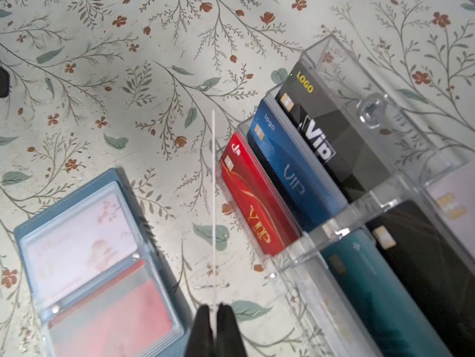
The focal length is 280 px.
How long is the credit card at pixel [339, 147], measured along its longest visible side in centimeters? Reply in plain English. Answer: Maybe 8.4 cm.
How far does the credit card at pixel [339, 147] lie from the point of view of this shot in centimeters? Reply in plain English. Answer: Roughly 17.0 cm.
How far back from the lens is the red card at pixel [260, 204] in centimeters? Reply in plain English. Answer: Somewhere near 21.0 cm.
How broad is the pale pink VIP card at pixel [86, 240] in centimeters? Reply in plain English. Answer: I'd estimate 6.2 cm.
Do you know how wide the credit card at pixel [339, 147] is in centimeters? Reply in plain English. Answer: 3.0 cm
